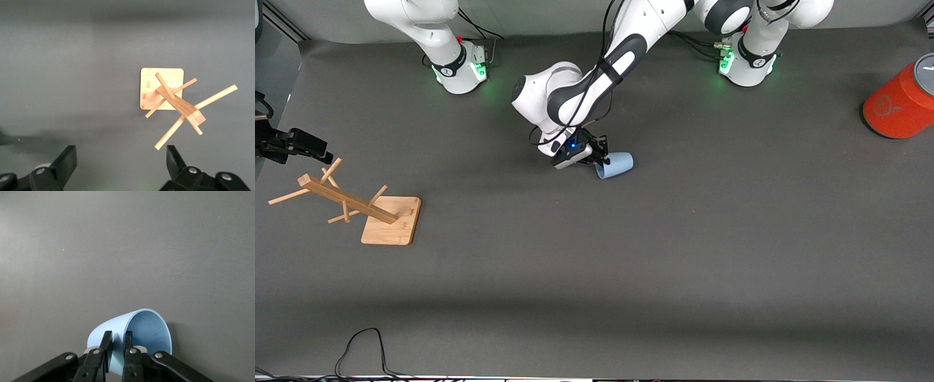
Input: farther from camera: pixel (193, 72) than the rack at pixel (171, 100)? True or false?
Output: True
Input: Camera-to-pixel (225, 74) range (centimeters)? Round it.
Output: The picture puts pixel (225, 74) at a depth of 59 cm.
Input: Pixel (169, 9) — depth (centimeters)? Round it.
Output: The estimated depth of pixel (169, 9) from the camera is 55 cm.
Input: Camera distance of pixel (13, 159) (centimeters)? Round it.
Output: From the viewpoint of this photo, pixel (13, 159) is 66 cm away.
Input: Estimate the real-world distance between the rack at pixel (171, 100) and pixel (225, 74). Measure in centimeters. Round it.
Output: The direct distance between the rack at pixel (171, 100) and pixel (225, 74) works out to 35 cm.
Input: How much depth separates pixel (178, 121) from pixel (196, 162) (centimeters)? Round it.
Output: The depth gap between pixel (178, 121) and the farther pixel (196, 162) is 37 cm.
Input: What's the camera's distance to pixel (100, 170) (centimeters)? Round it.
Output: Pixel (100, 170) lies at roughly 67 cm from the camera.
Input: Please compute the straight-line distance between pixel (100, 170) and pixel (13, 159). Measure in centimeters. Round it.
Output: The distance of pixel (100, 170) from pixel (13, 159) is about 38 cm.
